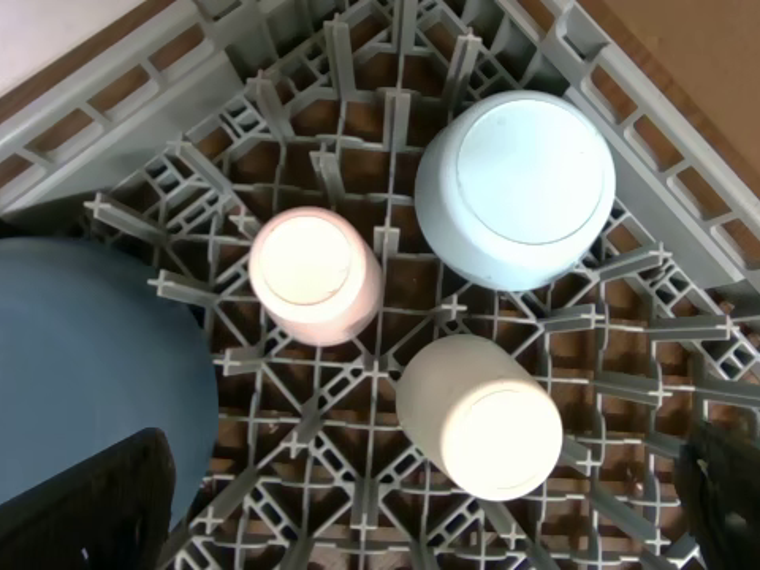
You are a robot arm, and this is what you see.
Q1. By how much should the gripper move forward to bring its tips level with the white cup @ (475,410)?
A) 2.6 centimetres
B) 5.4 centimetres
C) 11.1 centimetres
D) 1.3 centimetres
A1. C

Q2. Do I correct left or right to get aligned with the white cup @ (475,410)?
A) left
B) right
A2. B

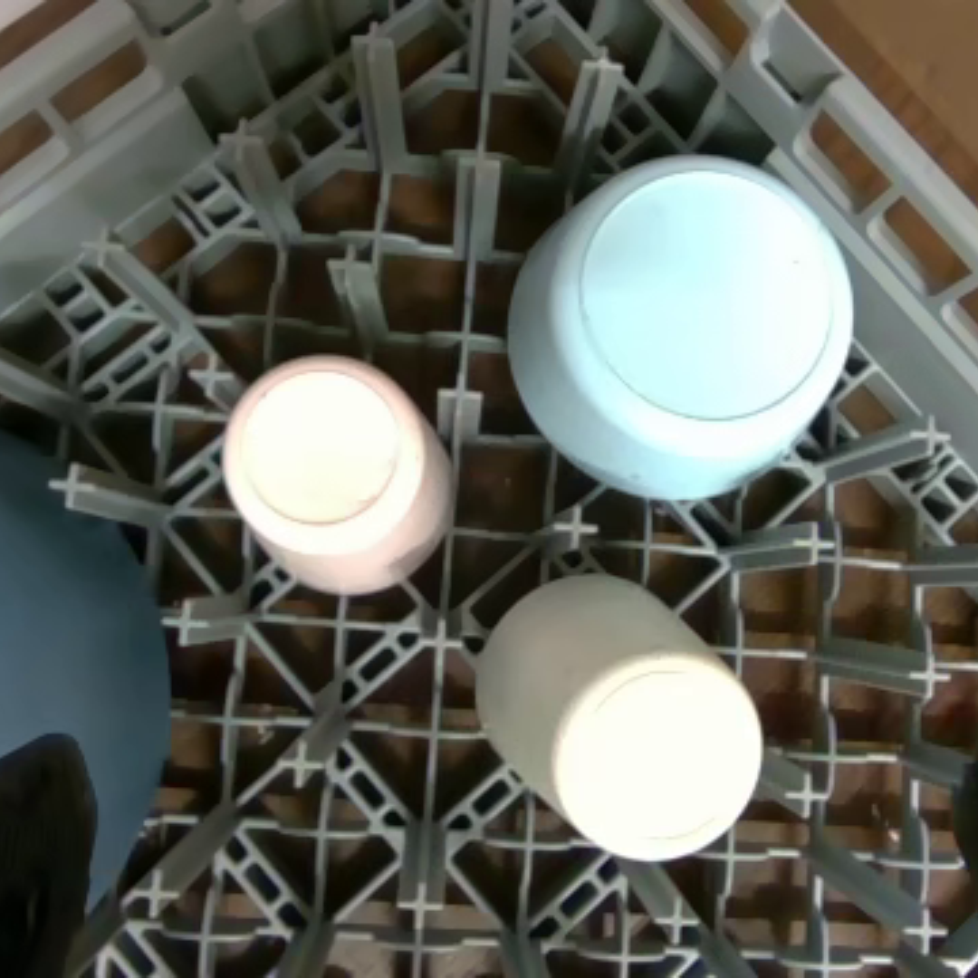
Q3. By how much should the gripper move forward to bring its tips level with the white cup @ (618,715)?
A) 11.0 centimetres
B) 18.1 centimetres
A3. A

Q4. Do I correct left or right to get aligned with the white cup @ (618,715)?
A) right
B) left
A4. A

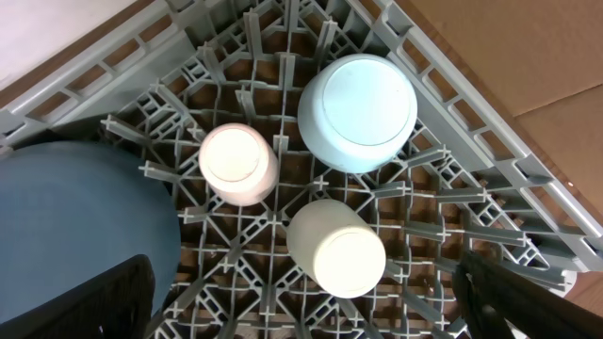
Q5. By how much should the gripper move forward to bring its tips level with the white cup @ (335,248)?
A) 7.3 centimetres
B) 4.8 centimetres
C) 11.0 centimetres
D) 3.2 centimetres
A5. C

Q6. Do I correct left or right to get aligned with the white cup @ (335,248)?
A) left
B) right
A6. B

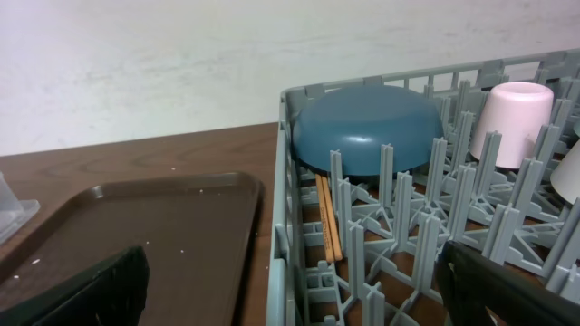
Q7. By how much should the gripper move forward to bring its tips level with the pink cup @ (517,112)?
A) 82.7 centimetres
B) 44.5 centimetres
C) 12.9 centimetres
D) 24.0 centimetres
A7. D

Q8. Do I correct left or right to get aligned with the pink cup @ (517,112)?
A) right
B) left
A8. A

